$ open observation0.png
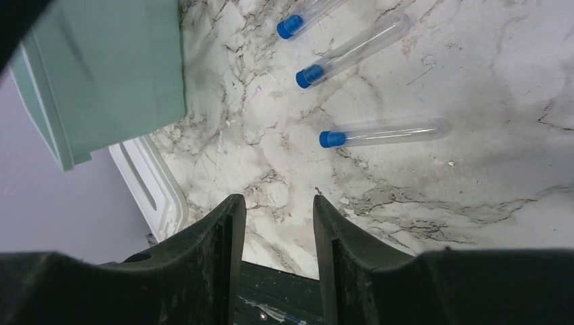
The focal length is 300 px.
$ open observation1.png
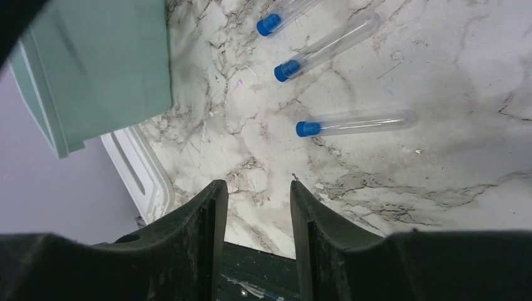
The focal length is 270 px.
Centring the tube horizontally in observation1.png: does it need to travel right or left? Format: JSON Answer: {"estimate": "left"}
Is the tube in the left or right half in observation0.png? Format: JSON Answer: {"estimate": "right"}
